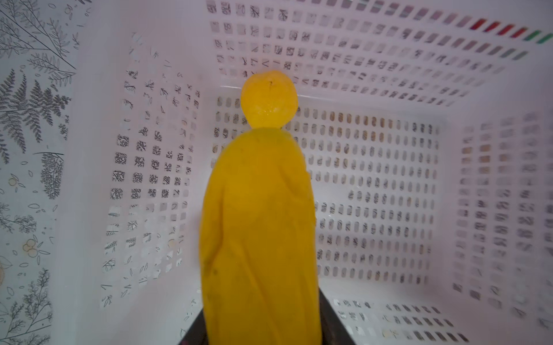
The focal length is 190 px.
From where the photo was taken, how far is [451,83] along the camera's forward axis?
0.184 metres

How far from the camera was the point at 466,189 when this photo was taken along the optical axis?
20.3 centimetres

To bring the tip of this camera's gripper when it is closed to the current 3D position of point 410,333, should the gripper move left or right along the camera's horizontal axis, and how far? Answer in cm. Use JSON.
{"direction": "right", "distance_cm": 12.8}

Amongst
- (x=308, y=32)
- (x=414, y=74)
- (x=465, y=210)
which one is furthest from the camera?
(x=465, y=210)

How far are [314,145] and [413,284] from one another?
7.32 inches

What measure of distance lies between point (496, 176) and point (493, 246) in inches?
2.42

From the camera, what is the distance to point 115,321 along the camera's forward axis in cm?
12.2

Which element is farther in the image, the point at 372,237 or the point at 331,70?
the point at 372,237

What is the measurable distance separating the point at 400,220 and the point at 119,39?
0.927 feet

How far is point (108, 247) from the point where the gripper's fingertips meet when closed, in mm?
99

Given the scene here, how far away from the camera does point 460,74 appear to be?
174 mm

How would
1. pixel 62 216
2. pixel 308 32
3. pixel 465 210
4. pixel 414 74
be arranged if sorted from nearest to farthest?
pixel 62 216, pixel 308 32, pixel 414 74, pixel 465 210

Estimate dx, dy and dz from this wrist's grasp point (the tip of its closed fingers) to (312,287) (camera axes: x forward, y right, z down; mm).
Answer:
(-32, 15, -19)

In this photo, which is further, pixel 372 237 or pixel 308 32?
pixel 372 237

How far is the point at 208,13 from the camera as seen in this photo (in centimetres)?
14.4

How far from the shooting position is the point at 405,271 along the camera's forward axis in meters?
0.217

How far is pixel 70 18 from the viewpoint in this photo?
20.7 cm

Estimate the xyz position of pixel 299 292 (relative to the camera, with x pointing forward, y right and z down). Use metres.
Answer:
(0.059, 0.009, 0.032)

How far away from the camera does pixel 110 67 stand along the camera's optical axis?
0.109m

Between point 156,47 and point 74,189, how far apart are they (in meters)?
0.099

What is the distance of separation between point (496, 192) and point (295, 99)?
20.6 centimetres

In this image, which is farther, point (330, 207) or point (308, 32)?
point (330, 207)

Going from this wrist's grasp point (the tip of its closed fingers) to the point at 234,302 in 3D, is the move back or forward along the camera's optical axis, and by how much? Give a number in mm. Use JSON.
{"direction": "back", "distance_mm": 38}

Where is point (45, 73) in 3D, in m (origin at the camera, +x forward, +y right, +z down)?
(0.205, -0.236, -0.108)

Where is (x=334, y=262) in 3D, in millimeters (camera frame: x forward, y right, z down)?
(213, 73, 84)

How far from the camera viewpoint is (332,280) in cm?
21.4

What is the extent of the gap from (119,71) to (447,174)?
1.025 feet
